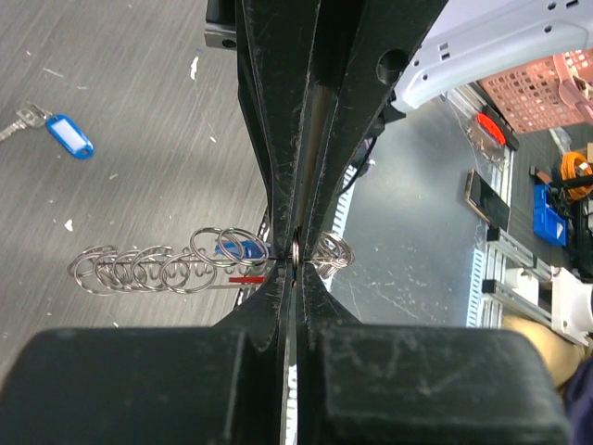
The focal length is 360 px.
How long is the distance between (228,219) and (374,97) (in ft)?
1.160

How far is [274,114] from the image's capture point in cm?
10.9

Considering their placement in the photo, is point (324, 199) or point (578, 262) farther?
point (578, 262)

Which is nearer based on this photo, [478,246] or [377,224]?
[377,224]

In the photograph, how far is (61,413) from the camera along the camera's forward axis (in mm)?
30

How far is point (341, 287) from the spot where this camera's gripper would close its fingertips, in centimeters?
38.9

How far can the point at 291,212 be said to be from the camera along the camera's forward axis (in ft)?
0.432

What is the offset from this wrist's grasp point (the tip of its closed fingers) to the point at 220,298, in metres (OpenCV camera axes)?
(-0.086, 0.070, 0.274)

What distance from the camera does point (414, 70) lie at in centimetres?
38.2

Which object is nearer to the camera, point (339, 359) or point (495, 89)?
point (339, 359)

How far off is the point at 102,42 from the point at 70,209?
187mm

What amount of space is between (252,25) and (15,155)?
345 mm

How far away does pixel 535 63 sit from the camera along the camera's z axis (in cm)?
74.5

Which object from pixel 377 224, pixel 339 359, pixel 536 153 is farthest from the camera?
pixel 536 153

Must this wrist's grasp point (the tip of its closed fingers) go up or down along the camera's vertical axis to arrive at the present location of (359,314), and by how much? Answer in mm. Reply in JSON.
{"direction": "down", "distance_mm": 117}

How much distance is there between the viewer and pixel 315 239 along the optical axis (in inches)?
5.53

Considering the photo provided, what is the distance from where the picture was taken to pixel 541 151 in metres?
3.129

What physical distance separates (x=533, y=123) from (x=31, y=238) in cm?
103.0

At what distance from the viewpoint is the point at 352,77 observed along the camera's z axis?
103 millimetres

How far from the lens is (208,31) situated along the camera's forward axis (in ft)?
0.474

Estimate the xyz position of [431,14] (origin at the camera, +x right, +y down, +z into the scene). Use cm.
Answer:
(3.4, -5.3, 9.2)

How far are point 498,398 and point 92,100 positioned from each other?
438 millimetres

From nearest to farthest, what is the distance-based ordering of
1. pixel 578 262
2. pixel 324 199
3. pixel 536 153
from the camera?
pixel 324 199 → pixel 536 153 → pixel 578 262

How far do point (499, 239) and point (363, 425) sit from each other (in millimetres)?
844

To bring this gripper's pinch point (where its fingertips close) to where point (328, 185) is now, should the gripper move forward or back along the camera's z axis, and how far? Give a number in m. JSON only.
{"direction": "back", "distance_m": 0.024}

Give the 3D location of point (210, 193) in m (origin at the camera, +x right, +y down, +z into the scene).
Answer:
(-0.103, -0.037, 0.436)

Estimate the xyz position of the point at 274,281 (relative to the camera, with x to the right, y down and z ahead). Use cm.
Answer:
(-0.7, 1.8, 11.2)
